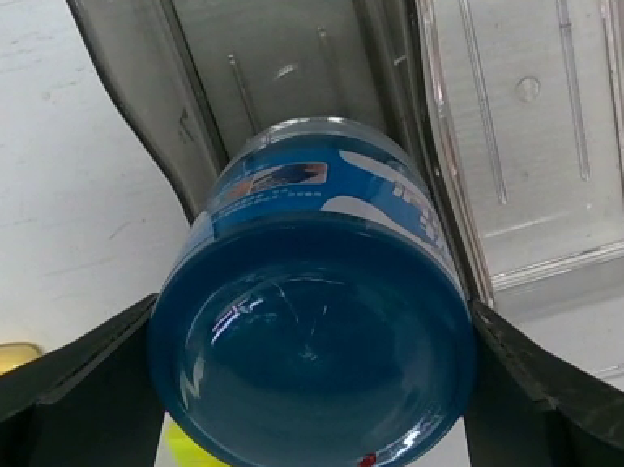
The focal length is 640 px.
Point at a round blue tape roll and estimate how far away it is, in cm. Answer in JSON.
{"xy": [310, 334], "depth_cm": 11.9}
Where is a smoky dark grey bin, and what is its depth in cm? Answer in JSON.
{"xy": [237, 23], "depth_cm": 21.4}
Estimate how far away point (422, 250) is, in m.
0.117
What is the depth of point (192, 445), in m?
0.262
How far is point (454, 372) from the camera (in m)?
0.122
